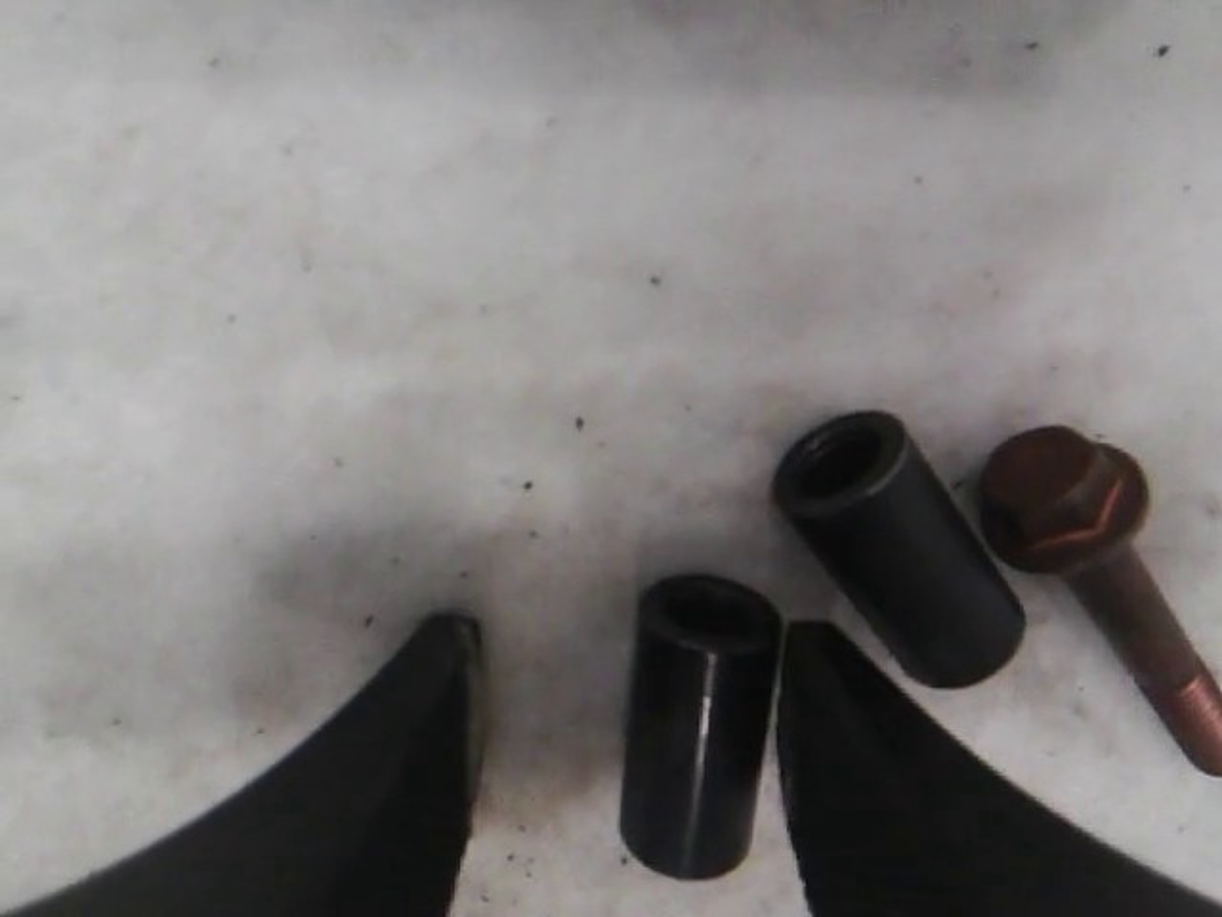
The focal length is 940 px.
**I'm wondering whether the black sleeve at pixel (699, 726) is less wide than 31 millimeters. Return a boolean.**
true

